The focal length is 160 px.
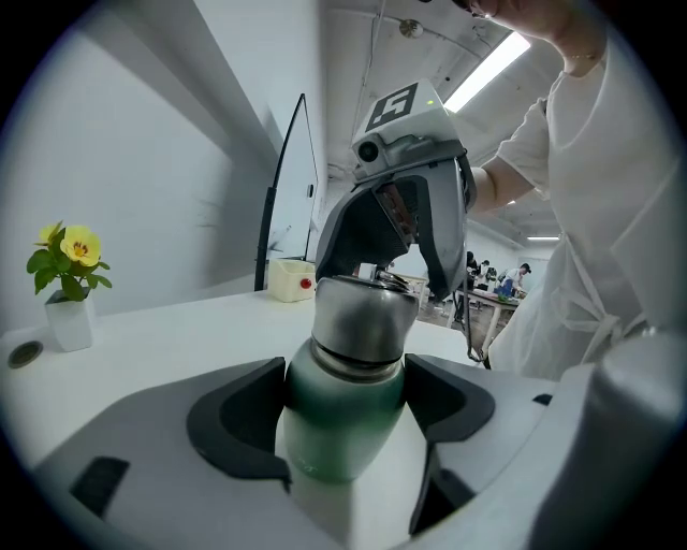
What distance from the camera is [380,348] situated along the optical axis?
0.077 meters

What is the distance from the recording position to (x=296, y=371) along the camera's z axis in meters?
0.085

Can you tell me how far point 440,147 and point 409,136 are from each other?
2.6cm

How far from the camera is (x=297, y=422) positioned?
0.079 m

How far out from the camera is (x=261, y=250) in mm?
644

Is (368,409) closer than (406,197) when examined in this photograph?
Yes

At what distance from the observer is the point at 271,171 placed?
1.069 metres

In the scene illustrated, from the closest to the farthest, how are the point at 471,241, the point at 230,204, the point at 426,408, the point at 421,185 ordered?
the point at 426,408, the point at 421,185, the point at 230,204, the point at 471,241

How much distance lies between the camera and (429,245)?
0.075 metres

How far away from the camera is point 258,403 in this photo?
6.4 centimetres

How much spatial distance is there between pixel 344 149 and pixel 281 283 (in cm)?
381.2

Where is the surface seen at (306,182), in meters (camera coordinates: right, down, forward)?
(-0.289, -0.733, 1.149)

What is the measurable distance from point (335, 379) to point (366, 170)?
0.543 ft

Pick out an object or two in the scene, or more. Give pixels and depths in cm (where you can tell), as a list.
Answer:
- green bottle (340, 435)
- steel lid (364, 320): 7.7 cm

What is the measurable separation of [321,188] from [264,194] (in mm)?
2822

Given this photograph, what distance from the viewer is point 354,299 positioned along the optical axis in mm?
79

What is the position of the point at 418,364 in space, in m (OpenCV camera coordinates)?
(0.045, 0.054, 0.085)

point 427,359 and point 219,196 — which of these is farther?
point 219,196
